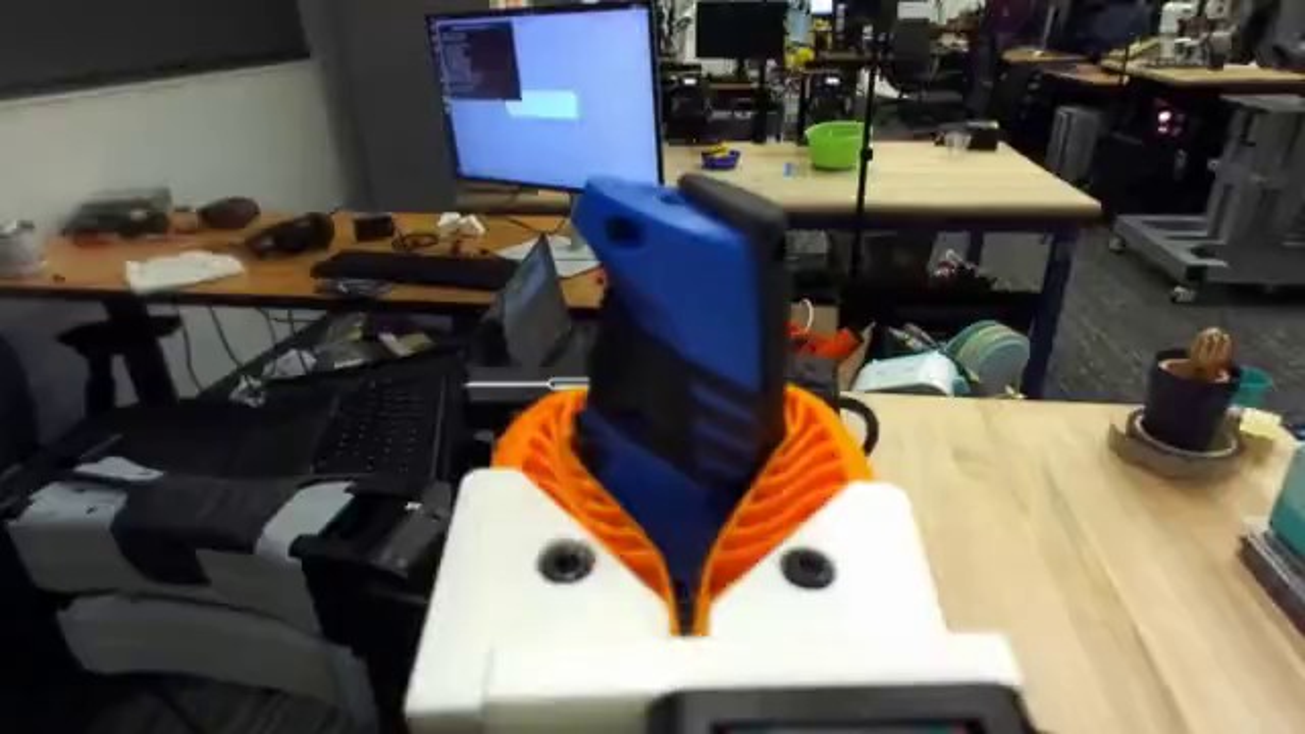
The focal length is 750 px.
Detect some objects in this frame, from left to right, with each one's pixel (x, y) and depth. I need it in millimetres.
1. white cloth: [188, 268]; 1654 mm
2. black computer mouse: [237, 213]; 1949 mm
3. black keyboard: [390, 423]; 839 mm
4. black keyboard: [488, 274]; 1548 mm
5. computer monitor: [561, 98]; 1459 mm
6. green basket: [832, 145]; 2512 mm
7. black plant pot: [1181, 412]; 723 mm
8. gray metal cart: [1250, 231]; 3339 mm

